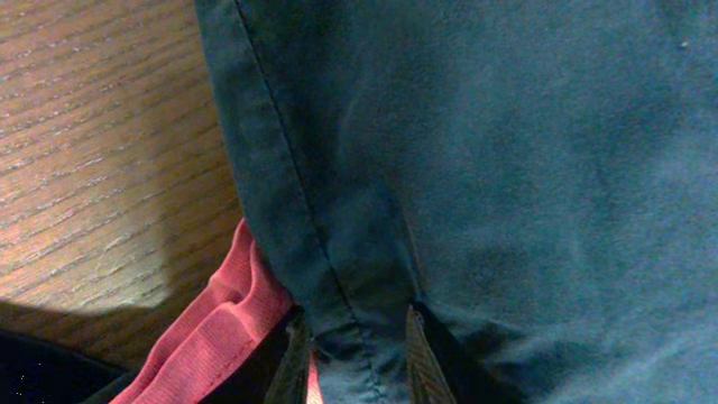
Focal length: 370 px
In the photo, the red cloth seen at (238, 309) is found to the left of the gripper.
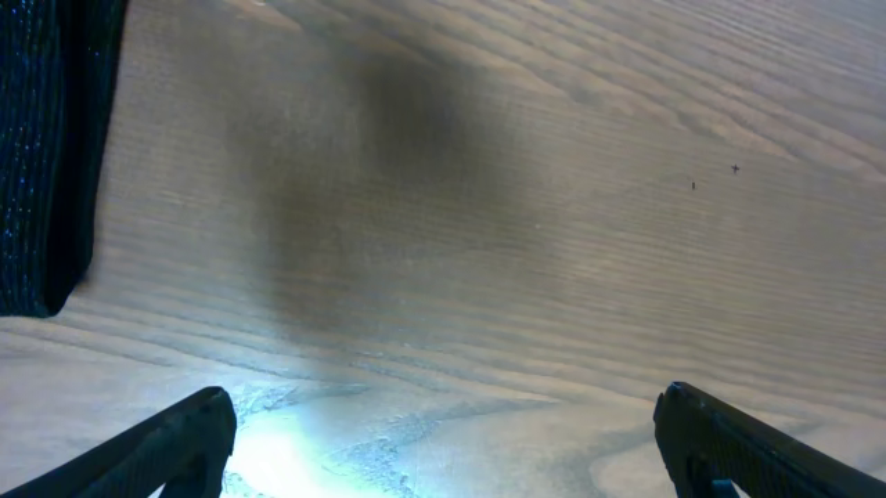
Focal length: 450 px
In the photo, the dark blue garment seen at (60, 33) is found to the left of the gripper.
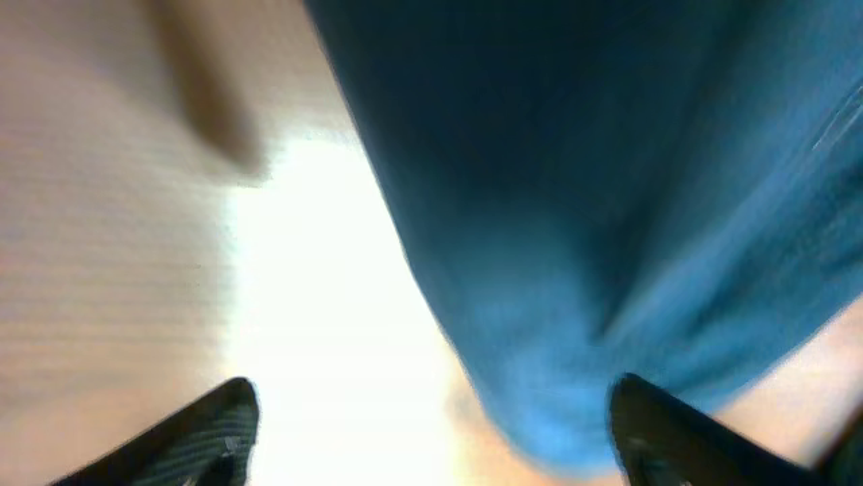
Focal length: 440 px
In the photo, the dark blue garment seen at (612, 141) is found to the right of the gripper.
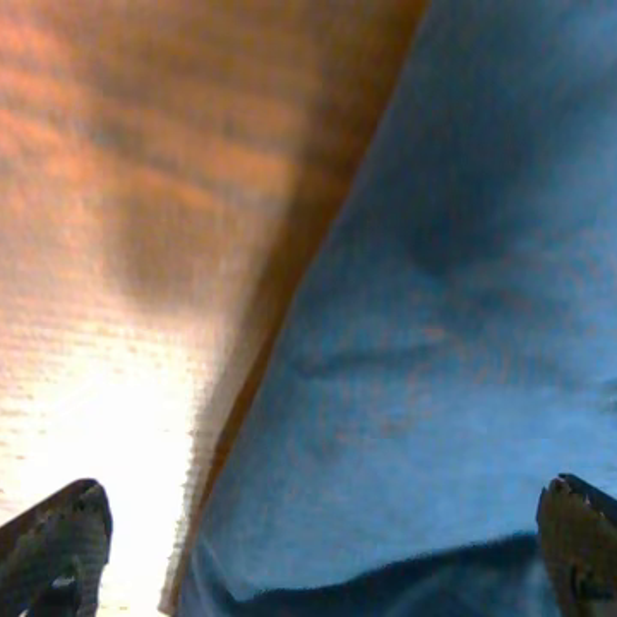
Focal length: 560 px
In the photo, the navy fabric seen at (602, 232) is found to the right of the gripper.
